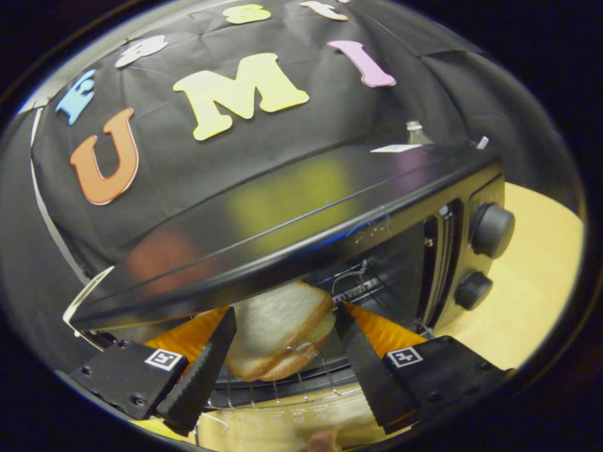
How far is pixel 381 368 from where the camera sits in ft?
0.206

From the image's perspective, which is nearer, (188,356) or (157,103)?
(188,356)

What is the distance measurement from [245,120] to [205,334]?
1.743 ft

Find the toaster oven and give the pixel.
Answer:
(318, 207)

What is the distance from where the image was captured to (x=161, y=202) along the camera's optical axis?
0.441 meters

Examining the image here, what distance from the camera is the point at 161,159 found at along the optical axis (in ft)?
1.375

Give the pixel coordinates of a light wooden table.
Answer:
[531, 282]

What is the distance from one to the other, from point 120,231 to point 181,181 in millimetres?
263

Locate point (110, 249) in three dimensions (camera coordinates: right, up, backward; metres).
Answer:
(-0.581, -0.075, -0.420)

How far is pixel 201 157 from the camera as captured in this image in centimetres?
44.5

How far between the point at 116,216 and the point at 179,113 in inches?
14.84

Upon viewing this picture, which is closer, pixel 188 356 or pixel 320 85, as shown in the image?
pixel 188 356

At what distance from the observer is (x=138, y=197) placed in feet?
1.379

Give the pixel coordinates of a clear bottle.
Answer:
(416,132)

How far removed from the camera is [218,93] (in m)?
0.419

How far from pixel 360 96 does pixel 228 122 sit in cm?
39.5

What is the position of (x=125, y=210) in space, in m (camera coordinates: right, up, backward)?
(-0.485, 0.057, -0.415)

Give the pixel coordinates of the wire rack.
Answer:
(286,392)

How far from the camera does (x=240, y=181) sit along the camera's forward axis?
1.556 ft

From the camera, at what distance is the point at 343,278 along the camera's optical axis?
293mm

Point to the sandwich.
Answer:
(280,329)
